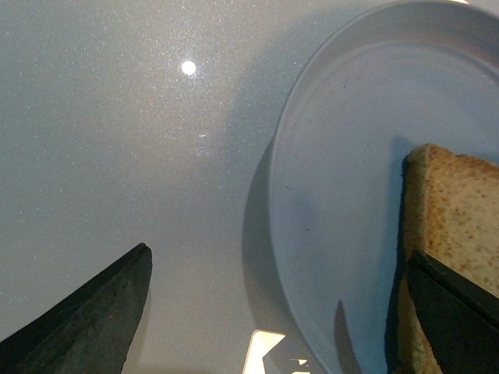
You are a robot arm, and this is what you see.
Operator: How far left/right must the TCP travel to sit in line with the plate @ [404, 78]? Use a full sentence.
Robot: For the fingers to line up with the plate @ [404, 78], the hand should shift 3.0 inches to the right.
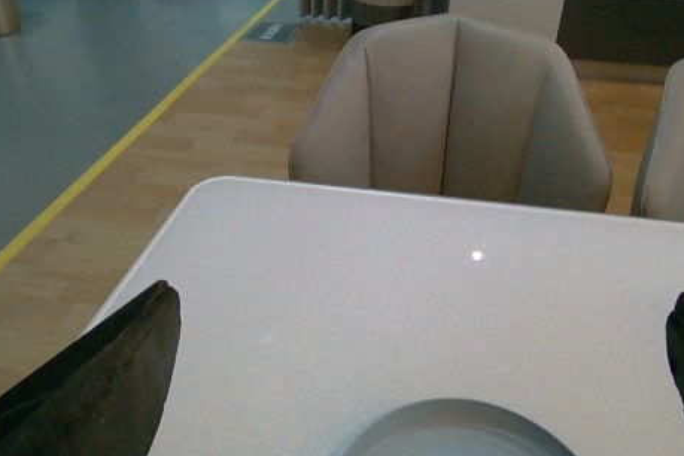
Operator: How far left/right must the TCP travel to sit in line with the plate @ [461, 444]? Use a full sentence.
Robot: For the fingers to line up with the plate @ [461, 444], the hand should shift 2.7 inches to the right.
